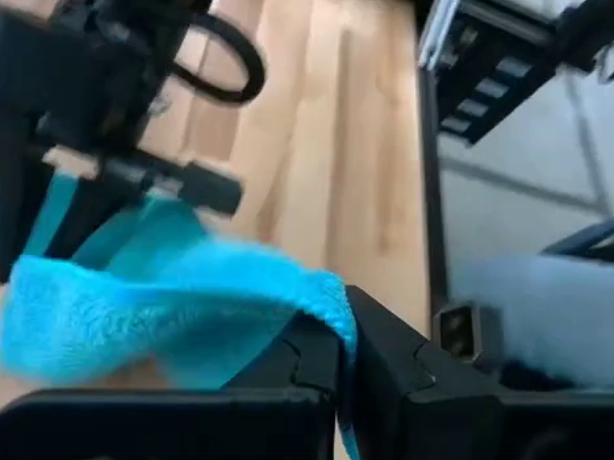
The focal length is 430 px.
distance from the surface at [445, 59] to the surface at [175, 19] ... 45.5 cm
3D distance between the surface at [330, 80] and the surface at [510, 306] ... 42.6 cm
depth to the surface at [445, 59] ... 56.8 cm
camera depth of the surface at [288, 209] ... 35.1 cm
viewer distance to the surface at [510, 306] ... 62.1 cm
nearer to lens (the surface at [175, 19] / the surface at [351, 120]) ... the surface at [175, 19]
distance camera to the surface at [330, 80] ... 42.9 cm
